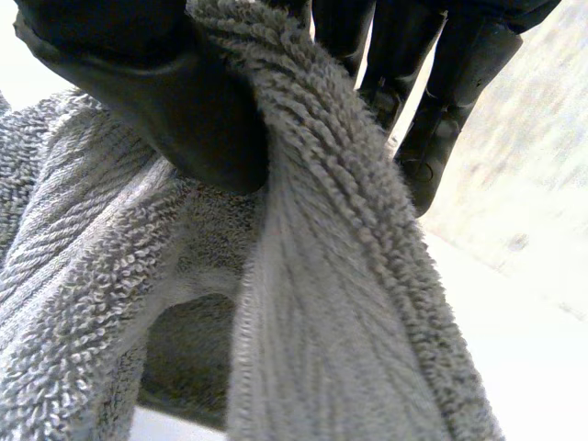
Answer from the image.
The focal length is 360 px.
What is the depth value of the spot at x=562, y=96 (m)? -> About 0.502 m.
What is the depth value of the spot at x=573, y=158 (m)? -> About 0.508 m.
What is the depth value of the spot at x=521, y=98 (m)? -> About 0.537 m.
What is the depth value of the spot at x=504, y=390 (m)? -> About 0.393 m.
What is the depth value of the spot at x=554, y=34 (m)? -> About 0.495 m.
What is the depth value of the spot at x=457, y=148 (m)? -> About 0.616 m.
